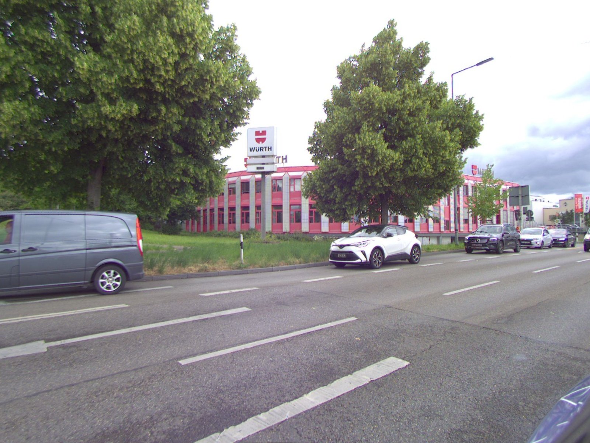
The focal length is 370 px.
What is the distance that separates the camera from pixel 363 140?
16465 millimetres

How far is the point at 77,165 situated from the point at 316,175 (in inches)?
449

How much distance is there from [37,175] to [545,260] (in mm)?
19253

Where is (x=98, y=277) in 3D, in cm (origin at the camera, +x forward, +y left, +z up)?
(797, 438, -119)

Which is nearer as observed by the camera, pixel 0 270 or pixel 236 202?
pixel 0 270

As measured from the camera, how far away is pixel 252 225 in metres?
41.9

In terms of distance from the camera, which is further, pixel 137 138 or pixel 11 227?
pixel 137 138

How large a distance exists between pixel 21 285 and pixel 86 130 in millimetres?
5052

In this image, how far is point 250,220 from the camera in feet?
138

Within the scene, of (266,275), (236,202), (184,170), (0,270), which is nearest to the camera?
(0,270)

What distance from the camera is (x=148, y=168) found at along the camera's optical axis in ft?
36.3

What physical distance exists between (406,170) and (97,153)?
43.0ft

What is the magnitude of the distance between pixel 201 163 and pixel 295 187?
2816 cm

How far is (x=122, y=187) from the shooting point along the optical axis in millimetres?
14312

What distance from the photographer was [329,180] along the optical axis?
19.4m

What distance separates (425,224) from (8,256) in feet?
132

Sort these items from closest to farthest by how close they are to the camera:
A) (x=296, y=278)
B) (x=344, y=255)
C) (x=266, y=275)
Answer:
1. (x=296, y=278)
2. (x=266, y=275)
3. (x=344, y=255)

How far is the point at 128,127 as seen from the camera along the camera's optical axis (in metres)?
9.11

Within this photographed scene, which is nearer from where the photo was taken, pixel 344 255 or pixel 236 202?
pixel 344 255

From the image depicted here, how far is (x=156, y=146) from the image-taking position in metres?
12.7

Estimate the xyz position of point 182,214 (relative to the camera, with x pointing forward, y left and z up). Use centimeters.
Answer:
(4592, 1431, 83)

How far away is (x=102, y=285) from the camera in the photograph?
7.79 metres

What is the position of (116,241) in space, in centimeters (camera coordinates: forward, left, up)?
(794, 396, -43)
